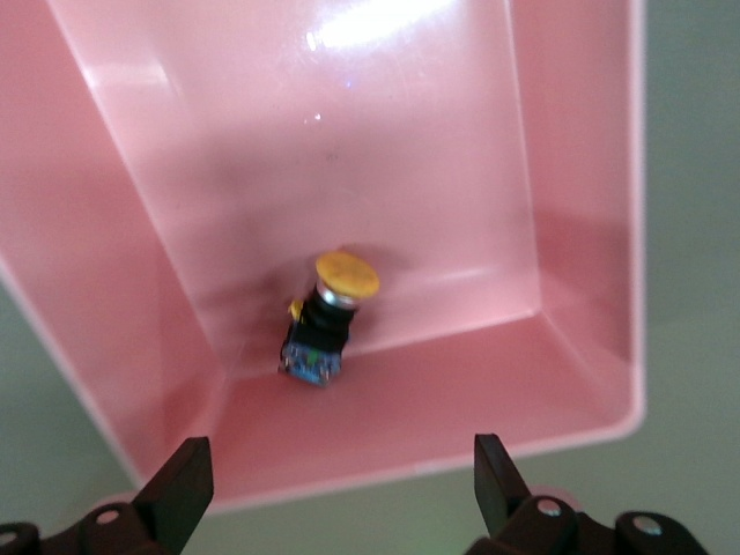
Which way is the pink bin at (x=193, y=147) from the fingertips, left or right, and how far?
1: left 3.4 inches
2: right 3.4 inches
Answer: 1
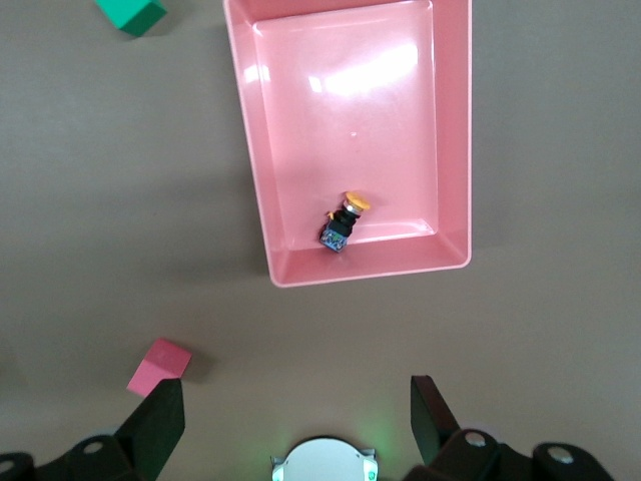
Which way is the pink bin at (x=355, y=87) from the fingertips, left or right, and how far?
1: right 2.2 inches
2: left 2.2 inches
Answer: 1
